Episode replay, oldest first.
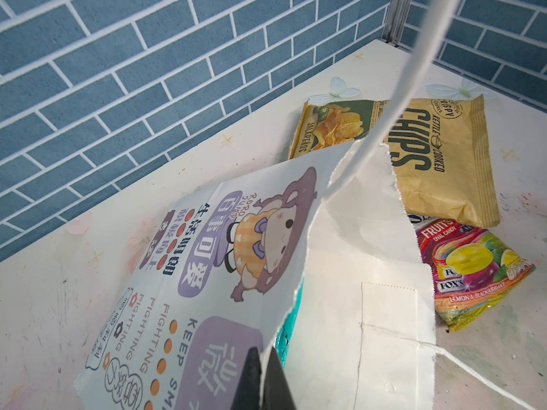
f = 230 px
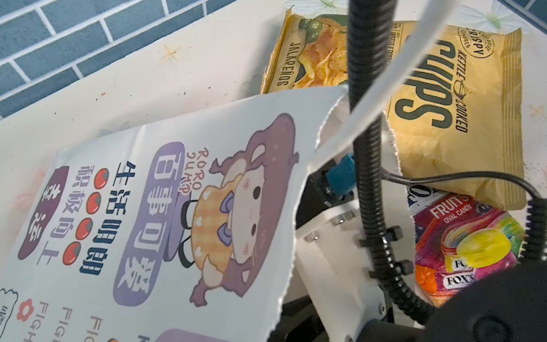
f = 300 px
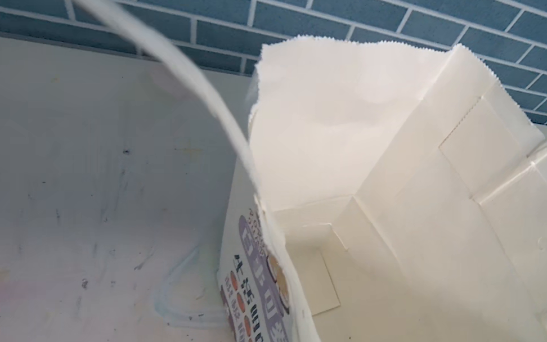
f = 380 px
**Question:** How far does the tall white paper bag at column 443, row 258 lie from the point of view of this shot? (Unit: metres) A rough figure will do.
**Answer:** 0.24 metres

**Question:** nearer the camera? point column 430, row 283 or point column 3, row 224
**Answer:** point column 430, row 283

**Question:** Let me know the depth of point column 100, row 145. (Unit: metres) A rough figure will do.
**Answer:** 0.44 metres

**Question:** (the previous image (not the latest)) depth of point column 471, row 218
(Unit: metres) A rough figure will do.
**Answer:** 0.32 metres

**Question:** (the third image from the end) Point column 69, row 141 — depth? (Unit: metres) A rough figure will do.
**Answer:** 0.38 metres

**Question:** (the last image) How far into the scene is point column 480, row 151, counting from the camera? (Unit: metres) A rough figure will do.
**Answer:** 0.20 metres

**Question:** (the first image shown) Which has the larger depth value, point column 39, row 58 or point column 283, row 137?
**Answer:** point column 283, row 137

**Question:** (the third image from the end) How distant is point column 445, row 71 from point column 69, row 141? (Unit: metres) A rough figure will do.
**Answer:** 0.74 metres

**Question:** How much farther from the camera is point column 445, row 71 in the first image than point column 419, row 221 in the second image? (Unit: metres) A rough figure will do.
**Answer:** 0.21 metres

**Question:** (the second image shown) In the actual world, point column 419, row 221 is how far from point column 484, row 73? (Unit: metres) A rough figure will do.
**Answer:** 0.18 metres

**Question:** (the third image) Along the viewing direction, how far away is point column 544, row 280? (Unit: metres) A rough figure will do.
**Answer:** 0.17 metres

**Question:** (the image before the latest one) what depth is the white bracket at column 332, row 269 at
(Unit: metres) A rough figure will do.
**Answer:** 0.15 metres

